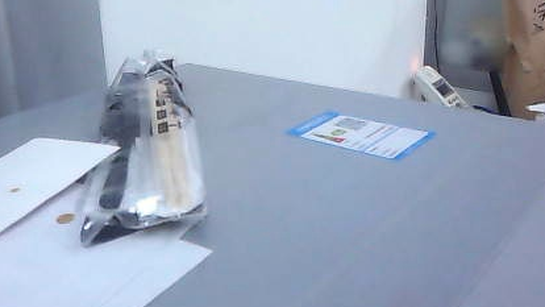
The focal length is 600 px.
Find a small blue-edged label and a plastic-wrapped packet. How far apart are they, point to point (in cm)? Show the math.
Small blue-edged label: pixel (361, 136), depth ~ 31.5 cm
Plastic-wrapped packet: pixel (144, 150), depth ~ 27.6 cm
Gap across the image ~ 11.0 cm
Depth gap = 31.5 - 27.6 = 3.9 cm
Distance = sqrt(gap across the image**2 + depth gap**2) = sqrt(11.0**2 + 3.9**2) = 11.7 cm
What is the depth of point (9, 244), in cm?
21.8
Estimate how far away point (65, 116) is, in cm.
36.3
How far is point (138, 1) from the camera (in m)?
0.553
